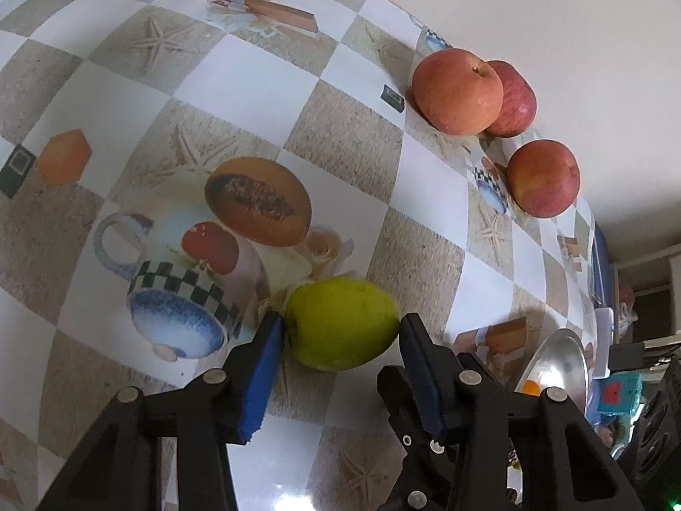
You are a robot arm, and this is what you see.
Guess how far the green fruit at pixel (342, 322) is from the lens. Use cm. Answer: about 10.5 centimeters
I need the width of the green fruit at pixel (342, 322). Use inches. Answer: about 1.7 inches
